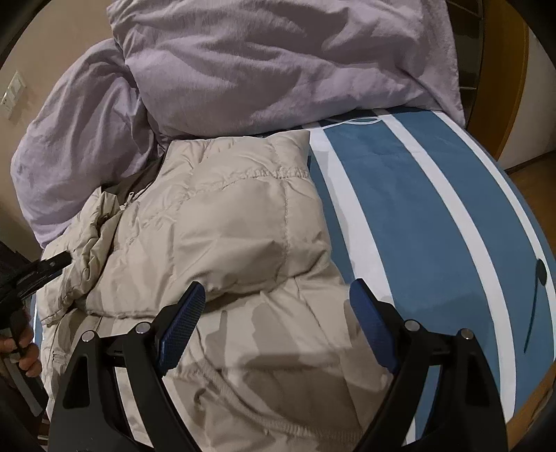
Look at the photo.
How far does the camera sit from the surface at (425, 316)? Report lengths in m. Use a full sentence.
From the viewpoint of this photo, the surface at (425, 316) is 0.139 meters away.
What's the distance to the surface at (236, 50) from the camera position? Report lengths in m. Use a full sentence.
From the viewpoint of this photo, the surface at (236, 50) is 0.208 meters away.
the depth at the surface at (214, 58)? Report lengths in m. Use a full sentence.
The surface at (214, 58) is at a depth of 0.211 meters.
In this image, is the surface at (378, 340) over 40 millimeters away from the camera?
yes
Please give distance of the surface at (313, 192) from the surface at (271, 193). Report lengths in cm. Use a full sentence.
The actual distance between the surface at (313, 192) and the surface at (271, 193) is close to 3.4 centimeters.
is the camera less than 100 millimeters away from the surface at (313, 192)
no
